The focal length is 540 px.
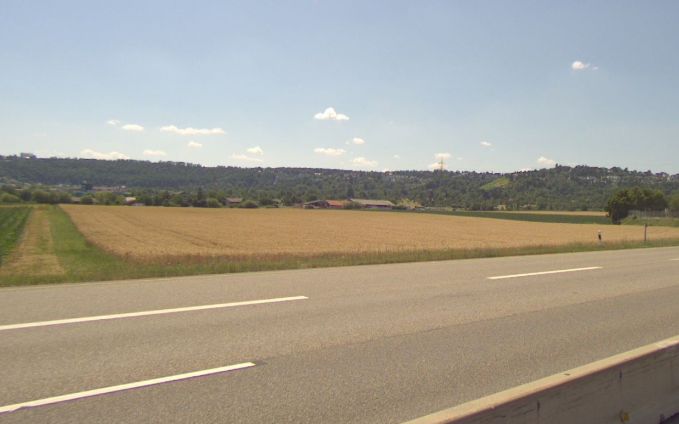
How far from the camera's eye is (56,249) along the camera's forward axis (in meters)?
33.6

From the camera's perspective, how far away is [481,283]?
41.3ft

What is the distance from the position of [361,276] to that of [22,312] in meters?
7.64

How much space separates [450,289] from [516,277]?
3.33 meters

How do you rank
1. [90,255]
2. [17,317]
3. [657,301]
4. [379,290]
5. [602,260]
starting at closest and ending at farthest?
[17,317] < [657,301] < [379,290] < [602,260] < [90,255]

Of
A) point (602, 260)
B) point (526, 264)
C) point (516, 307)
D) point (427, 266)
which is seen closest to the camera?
point (516, 307)

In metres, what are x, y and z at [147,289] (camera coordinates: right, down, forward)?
(-3.94, 1.55, 11.51)

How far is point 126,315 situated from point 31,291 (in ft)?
13.3

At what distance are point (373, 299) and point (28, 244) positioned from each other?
122ft

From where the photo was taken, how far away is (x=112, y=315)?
8.63 meters

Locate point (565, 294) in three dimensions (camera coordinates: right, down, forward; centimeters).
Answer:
(461, 162, 1084)

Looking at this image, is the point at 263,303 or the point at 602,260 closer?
the point at 263,303

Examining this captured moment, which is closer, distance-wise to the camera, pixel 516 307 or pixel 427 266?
pixel 516 307

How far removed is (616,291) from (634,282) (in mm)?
2076

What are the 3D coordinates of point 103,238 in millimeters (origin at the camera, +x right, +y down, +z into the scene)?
(-16981, 1827, 40549)

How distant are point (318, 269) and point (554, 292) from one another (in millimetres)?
6959

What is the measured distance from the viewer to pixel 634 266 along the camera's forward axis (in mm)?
17334

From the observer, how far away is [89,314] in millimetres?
8709

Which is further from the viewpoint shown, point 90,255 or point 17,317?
point 90,255

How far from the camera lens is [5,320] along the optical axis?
26.9 feet

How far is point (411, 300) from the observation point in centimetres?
1009

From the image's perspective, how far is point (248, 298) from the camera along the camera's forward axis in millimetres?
10349

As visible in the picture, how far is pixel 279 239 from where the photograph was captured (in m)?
46.6
